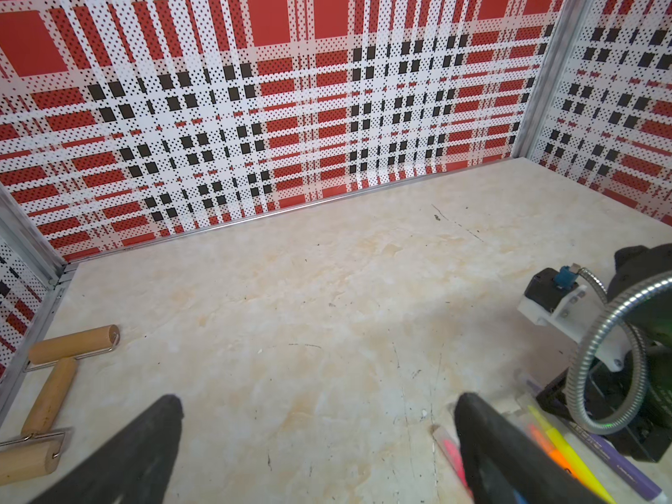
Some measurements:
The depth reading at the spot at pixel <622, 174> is 677 millimetres.
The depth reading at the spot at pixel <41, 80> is 401 millimetres.
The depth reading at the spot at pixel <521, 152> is 840 millimetres.
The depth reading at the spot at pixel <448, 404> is 342 millimetres.
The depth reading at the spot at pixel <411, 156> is 769 millimetres.
